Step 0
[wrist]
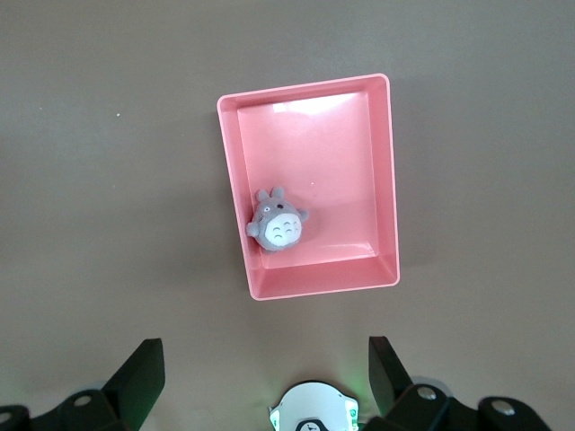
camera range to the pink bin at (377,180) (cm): 58.8
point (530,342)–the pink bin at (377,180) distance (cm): 47.0
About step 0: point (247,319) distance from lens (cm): 69.0
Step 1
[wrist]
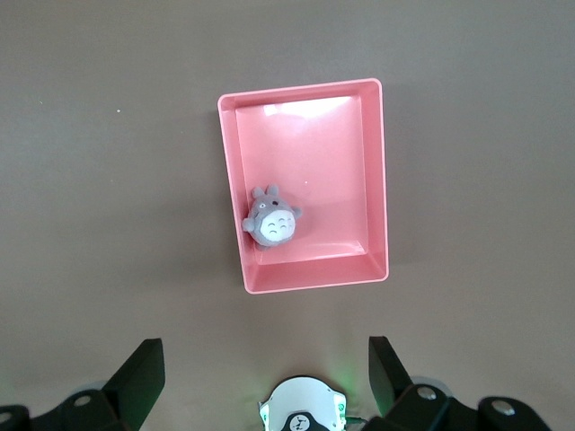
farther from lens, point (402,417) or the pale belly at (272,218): pale belly at (272,218)
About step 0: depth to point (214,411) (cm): 75.8
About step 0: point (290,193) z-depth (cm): 61.9
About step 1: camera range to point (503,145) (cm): 62.0
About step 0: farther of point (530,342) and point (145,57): point (530,342)
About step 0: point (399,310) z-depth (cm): 67.7
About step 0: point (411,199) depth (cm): 61.6
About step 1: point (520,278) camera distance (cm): 68.9
